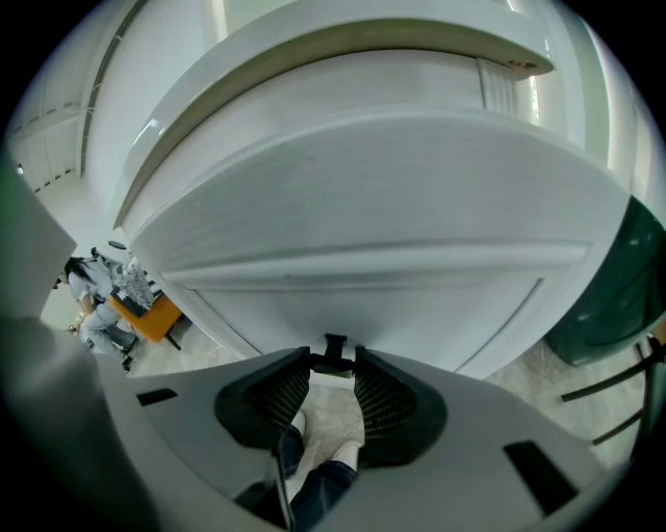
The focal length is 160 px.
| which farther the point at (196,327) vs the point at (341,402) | The point at (196,327). |
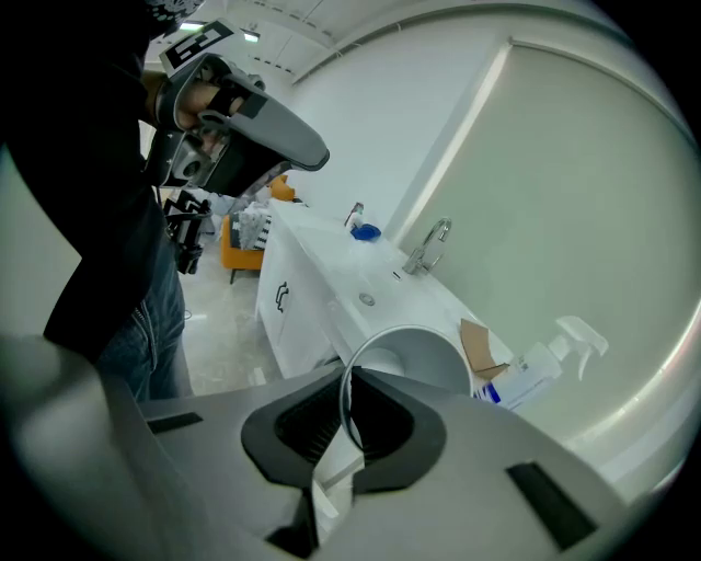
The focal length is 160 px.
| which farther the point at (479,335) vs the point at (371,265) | The point at (371,265). |
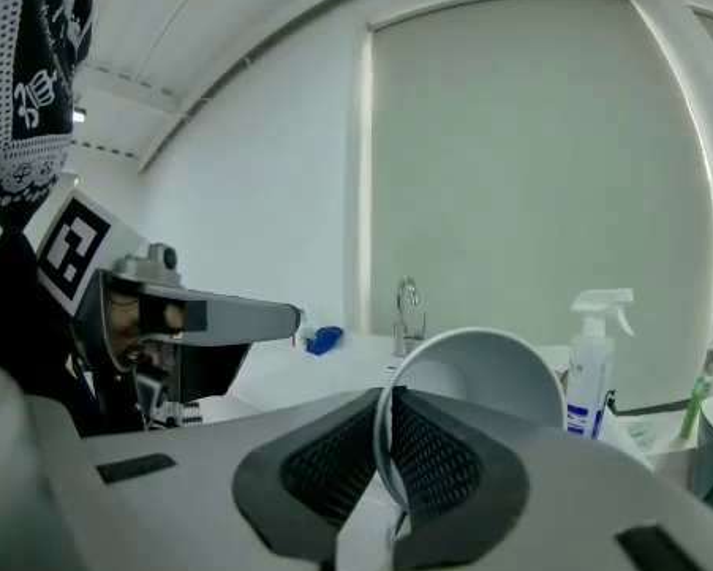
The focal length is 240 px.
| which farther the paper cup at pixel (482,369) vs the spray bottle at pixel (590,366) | The spray bottle. |
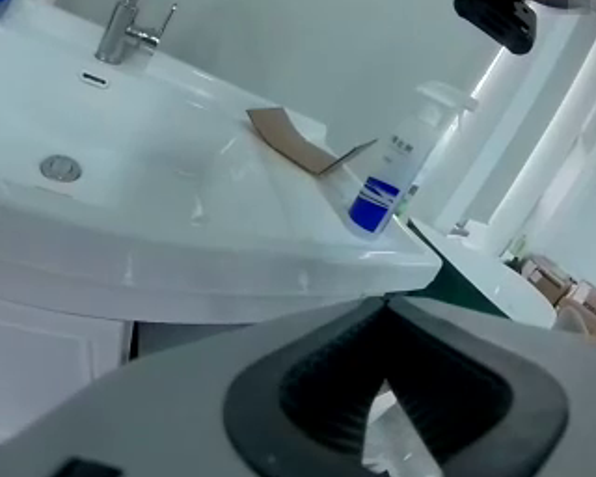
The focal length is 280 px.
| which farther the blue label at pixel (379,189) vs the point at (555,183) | The point at (555,183). |
